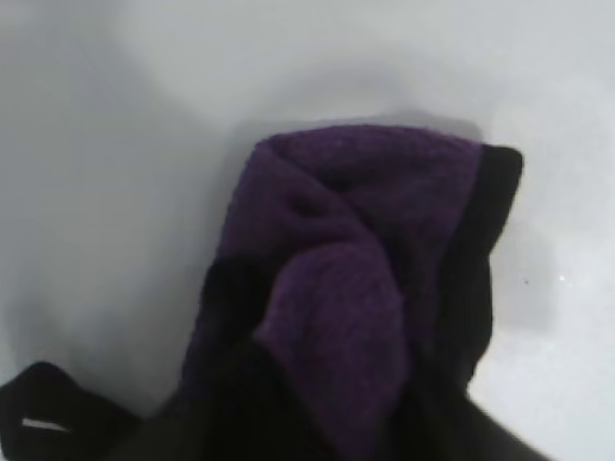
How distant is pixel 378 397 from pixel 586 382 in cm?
7.8

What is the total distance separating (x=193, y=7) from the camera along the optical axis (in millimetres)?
138

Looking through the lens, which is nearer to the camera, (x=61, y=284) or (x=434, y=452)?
(x=434, y=452)

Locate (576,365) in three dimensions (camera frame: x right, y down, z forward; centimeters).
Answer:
(6.7, 3.4, 15.4)

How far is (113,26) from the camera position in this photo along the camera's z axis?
0.452 ft

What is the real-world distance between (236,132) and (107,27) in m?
0.036

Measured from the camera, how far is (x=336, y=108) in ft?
0.466

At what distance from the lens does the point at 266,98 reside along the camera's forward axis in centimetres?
14.1

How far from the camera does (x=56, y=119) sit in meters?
0.140

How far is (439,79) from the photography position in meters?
0.142

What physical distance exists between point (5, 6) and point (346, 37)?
76mm

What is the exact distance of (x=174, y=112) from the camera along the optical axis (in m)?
0.141

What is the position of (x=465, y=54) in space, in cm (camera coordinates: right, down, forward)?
(3.6, -4.1, 14.2)

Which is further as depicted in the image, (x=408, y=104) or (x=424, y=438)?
(x=408, y=104)

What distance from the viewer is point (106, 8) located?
137 millimetres

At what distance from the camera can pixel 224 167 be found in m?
0.143

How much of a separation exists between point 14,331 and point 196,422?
80mm

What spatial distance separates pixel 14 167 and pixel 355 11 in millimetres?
86

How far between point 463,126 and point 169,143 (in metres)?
0.069

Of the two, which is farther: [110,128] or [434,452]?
[110,128]

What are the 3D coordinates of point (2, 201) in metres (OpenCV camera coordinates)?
(-0.070, -0.007, 0.142)
